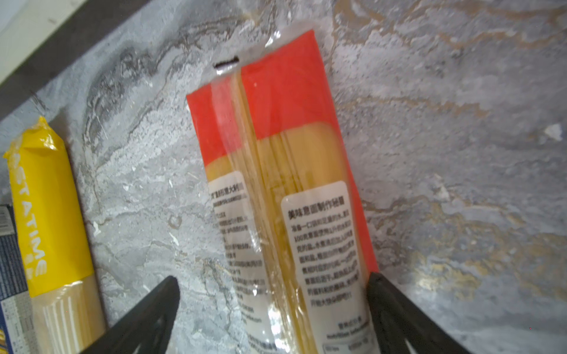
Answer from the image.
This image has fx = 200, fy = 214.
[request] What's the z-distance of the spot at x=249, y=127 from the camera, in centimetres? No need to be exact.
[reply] 10 cm.
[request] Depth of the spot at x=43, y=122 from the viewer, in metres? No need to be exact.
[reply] 0.19 m.
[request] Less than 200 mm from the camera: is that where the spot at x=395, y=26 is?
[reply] Yes.
